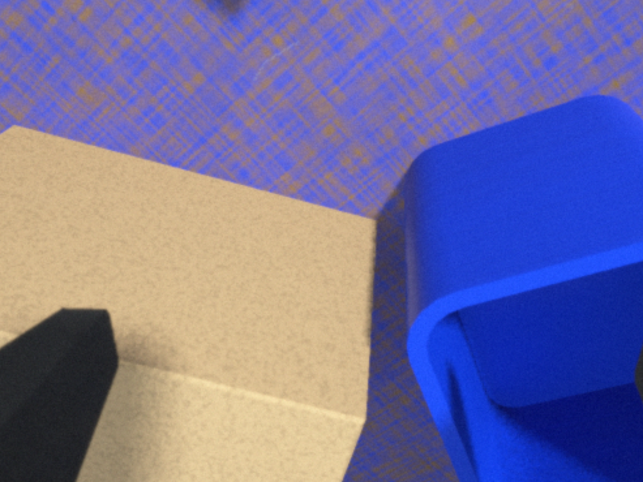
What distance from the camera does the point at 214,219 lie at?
19.2 centimetres

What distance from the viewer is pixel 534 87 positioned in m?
0.190

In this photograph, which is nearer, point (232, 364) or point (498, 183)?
point (232, 364)

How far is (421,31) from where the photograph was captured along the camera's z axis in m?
0.186

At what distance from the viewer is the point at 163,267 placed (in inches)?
6.52

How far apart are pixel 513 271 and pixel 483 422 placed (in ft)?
0.300

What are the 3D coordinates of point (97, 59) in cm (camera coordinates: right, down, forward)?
(-6.7, -5.4, 20.0)

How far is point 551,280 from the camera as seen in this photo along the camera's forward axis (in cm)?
12.7

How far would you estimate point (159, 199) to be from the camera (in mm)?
194

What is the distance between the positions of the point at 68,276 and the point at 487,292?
9.5 centimetres

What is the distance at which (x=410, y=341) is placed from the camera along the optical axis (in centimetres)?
13.8

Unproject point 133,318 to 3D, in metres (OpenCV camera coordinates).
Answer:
(-0.042, 0.017, 0.147)

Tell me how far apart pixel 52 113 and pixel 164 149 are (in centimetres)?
3.6

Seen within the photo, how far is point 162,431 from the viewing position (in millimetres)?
143

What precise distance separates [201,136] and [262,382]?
0.097 meters

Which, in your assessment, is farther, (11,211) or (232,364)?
(11,211)
